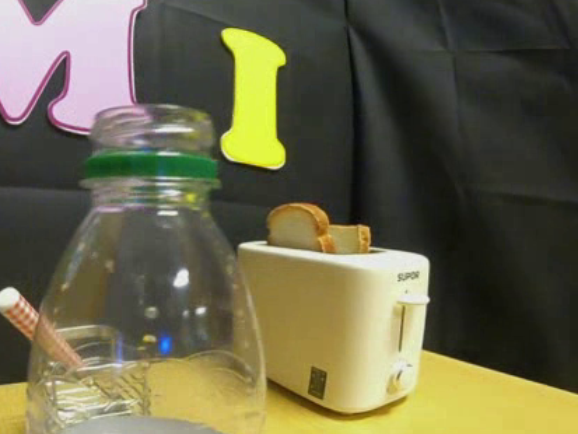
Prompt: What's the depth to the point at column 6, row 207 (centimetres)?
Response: 46.5 centimetres.

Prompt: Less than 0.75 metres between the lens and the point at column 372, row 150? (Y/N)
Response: N.

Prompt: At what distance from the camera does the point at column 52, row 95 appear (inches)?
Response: 20.6 inches.

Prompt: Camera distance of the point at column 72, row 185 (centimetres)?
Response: 53.8 centimetres.

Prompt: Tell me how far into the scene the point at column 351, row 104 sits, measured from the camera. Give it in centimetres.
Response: 111.2 centimetres.

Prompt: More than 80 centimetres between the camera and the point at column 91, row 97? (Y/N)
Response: N.

